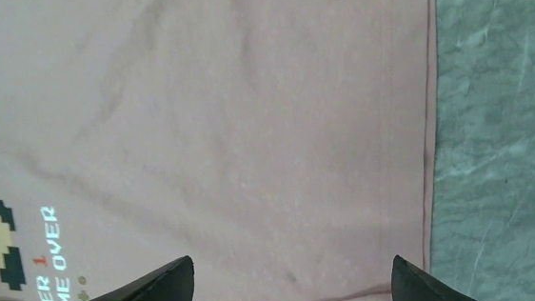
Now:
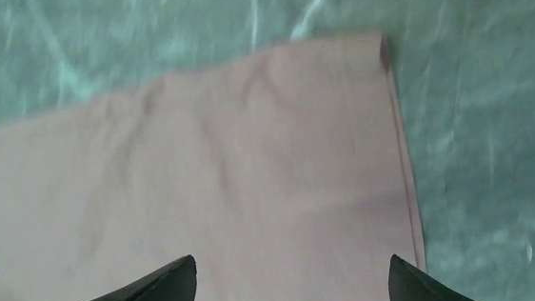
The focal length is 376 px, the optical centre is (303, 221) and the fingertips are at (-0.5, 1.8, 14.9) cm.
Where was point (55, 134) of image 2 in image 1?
out of view
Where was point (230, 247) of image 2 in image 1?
[240, 124]
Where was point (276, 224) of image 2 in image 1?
[289, 105]
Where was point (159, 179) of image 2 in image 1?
[183, 44]
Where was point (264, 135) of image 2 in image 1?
[292, 7]
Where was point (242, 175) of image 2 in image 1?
[264, 49]
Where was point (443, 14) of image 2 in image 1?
out of view
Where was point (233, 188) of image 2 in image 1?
[253, 61]
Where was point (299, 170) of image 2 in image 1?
[321, 49]
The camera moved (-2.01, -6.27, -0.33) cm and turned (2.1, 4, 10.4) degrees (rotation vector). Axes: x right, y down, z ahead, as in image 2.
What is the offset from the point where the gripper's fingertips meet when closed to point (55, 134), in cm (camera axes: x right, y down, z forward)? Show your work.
Match in image 1: out of view, so can't triangulate
Depth ~ 25.1 cm
Right of the camera ~ -16.8 cm
Down from the camera ~ -5.8 cm
From the fingertips = (right, down, depth) - fingertips = (-16.8, -5.8, 25.1) - (-0.5, 1.8, 14.9) = (-16.3, -7.6, 10.2) cm
Would the fingertips close on that exact spot? no
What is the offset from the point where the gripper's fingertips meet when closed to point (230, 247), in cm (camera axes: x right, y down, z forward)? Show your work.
Match in image 1: (240, 124)
Lens distortion: small
With the camera's turn undone = (240, 124) rotated by (-2.1, -4, -10.4) degrees = (198, 152)
Parallax in y = 152 - 247 = -95 px
Pixels from centre = 152 - 221 = -69 px
Depth = (focal length * move down - pixels from centre * move ahead) / parallax = (376 * (-6.27) - (-69) * (-0.33)) / (-95) = (-2357.52 - 22.77) / (-95) = -2380.29 / (-95) = 25.1 cm
Right of the camera = (x - centre x) * depth / focal length = (230 - 303) * 25.1 / 376 = -4.9 cm
Down from the camera = (y - centre y) * depth / focal length = (247 - 221) * 25.1 / 376 = 1.7 cm
From the fingertips = (right, down, depth) - fingertips = (-4.9, 1.7, 25.1) - (-0.5, 1.8, 14.9) = (-4.4, -0.1, 10.2) cm
Would the fingertips close on that exact spot? no
